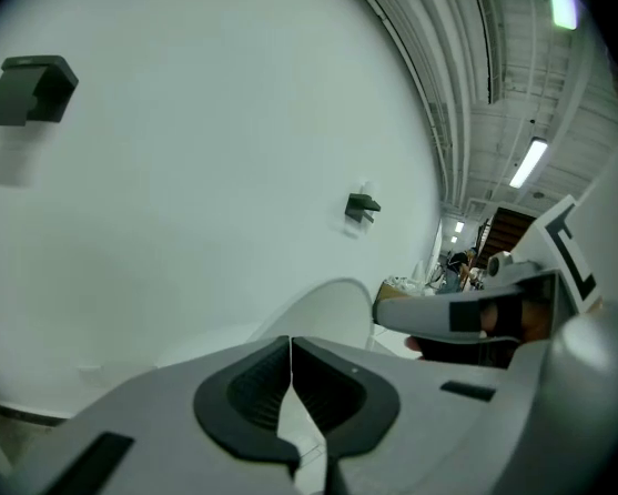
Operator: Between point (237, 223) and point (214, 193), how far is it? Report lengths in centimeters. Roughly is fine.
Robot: Around 10 cm
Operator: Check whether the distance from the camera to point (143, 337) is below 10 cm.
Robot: No
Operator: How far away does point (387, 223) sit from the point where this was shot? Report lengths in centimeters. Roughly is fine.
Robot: Around 114 cm
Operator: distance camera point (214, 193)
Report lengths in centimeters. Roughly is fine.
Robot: Around 36 cm
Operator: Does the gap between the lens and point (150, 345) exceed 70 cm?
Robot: No
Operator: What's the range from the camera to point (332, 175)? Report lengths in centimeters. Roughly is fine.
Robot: Around 63 cm
